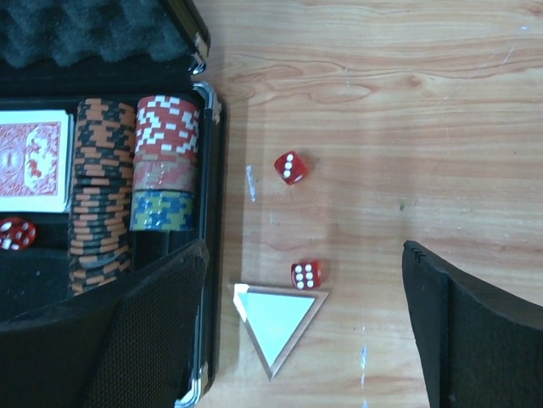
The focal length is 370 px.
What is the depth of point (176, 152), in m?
0.228
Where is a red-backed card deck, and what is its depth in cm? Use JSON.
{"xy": [17, 140], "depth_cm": 25.6}
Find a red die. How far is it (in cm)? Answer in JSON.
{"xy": [292, 169], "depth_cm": 24.3}
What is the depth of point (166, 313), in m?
0.110
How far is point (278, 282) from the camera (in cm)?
25.5
